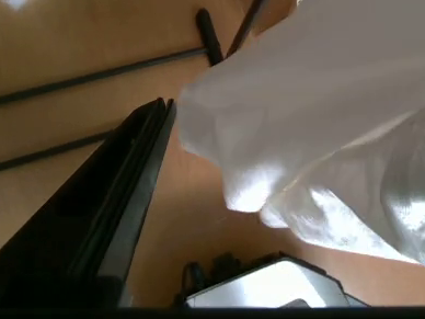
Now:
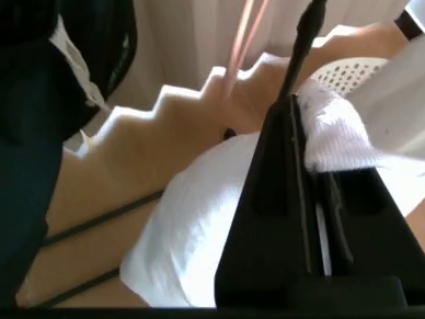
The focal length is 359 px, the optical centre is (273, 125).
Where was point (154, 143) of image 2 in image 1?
[111, 11]
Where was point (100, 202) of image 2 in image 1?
[39, 71]
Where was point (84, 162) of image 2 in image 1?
[20, 17]
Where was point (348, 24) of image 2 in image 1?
out of view
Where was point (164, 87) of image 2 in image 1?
out of view
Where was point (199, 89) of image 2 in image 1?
out of view
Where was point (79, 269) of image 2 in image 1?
[12, 142]
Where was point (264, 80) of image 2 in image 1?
out of view
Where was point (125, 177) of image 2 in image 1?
[72, 46]
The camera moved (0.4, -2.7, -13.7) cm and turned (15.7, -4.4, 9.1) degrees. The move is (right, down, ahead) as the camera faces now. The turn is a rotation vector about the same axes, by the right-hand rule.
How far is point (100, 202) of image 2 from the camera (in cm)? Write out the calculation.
Match in image 1: (39, 71)
Lens distortion: small
Without the rotation = (39, 71) rotated by (-15.7, 4.4, -9.1) degrees = (77, 204)
Disparity in x = 77 - 100 = -23 px
Pixels from centre = 77 - 273 = -196 px
Depth = (focal length * move right - pixels from centre * move ahead) / disparity = (359 * 0.4 - (-196) * (-13.7)) / (-23) = (143.6 - 2685.2) / (-23) = -2541.6 / (-23) = 110.5 cm
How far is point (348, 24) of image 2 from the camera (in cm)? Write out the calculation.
Match in image 1: out of view, so can't triangulate
Depth by eye ≈ 147.6 cm
